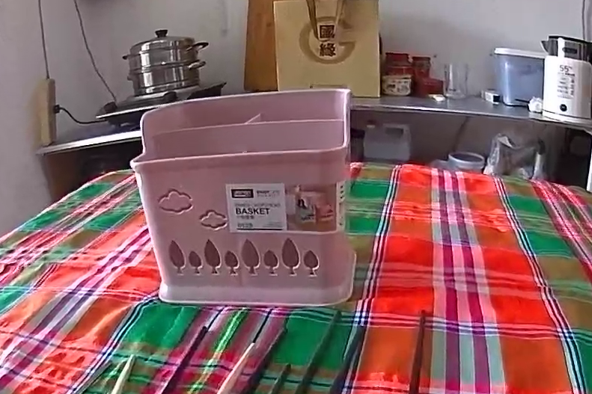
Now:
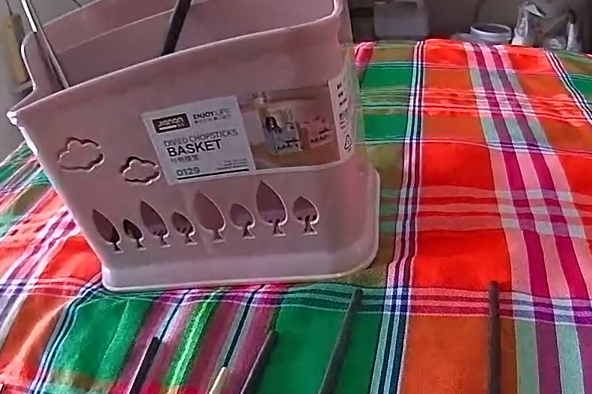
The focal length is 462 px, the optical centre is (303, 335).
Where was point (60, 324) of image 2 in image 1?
[128, 316]
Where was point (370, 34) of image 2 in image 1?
[360, 154]
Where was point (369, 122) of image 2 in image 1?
[352, 220]
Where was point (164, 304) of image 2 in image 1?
[209, 311]
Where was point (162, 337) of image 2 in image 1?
[209, 327]
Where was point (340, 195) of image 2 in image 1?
[333, 255]
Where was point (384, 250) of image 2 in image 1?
[355, 294]
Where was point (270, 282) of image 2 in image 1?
[281, 305]
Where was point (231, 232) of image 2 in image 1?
[262, 270]
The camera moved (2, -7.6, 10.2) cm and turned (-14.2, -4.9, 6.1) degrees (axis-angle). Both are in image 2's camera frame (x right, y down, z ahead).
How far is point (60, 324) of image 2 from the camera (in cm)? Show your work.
In image 1: (128, 316)
Lens distortion: too large to triangulate
Estimated depth ≈ 21.7 cm
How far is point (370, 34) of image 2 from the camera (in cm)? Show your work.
In image 1: (360, 154)
Lens distortion: too large to triangulate
Estimated depth ≈ 116.9 cm
